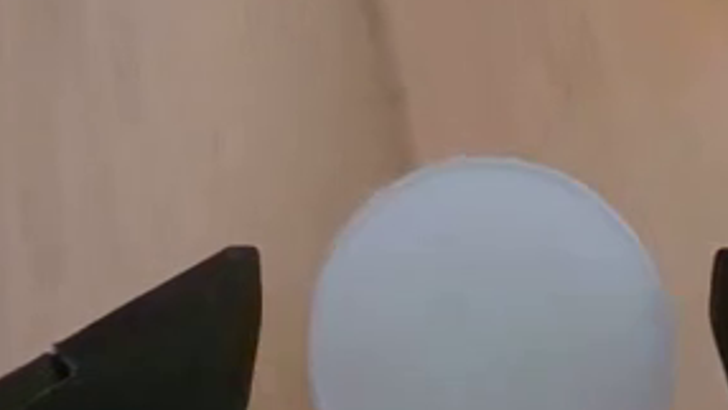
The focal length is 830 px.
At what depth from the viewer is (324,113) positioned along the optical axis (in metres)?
0.18

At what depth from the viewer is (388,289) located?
4.08 inches

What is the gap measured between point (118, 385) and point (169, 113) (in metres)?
0.12

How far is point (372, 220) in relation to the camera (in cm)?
10.7

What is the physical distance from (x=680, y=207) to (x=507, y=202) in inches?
3.23

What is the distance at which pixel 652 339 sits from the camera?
10.3 cm

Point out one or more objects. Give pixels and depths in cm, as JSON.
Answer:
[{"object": "cap", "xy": [487, 342], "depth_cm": 10.2}]

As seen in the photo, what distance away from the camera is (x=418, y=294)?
103mm

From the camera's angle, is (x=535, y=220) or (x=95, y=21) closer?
(x=535, y=220)

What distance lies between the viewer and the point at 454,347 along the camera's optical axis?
0.335 ft

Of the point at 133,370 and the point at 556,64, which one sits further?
the point at 556,64

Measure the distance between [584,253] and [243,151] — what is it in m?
0.09

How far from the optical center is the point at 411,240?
10.5 cm

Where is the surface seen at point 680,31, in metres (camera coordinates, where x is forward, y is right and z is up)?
(0.180, 0.072, 0.039)

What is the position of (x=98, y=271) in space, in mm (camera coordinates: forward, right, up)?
(175, -54, -13)

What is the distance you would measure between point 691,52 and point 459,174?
0.322 feet

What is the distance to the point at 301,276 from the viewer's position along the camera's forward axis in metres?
0.17

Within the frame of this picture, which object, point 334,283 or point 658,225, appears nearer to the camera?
point 334,283
